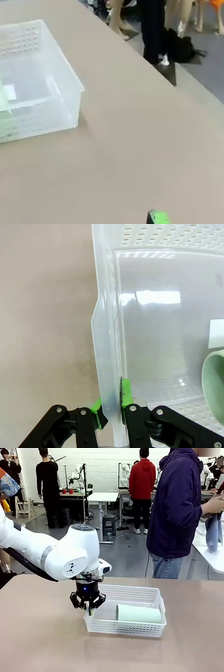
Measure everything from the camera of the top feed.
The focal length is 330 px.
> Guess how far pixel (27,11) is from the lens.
0.949 m
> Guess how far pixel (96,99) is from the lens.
0.583 m
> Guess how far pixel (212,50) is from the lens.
2.700 m
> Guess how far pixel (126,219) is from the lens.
0.387 m
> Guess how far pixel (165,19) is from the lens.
2.504 m
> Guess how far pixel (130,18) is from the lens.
3.189 m
